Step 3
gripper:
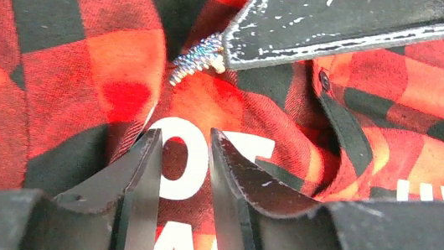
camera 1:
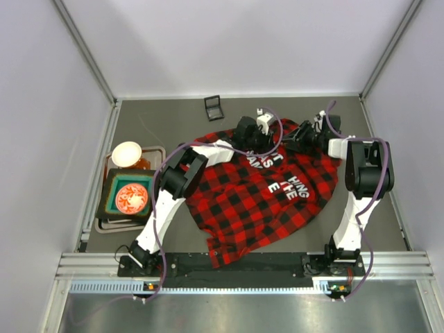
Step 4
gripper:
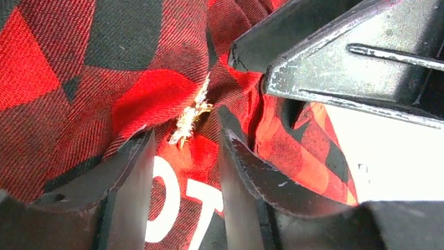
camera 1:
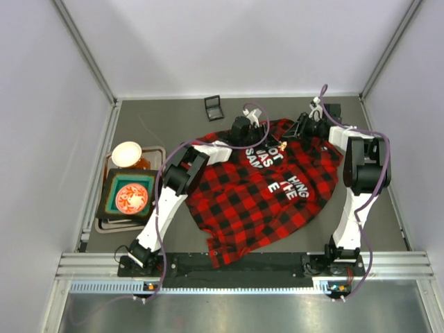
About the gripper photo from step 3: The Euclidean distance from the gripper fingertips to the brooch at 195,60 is 3.5 cm.
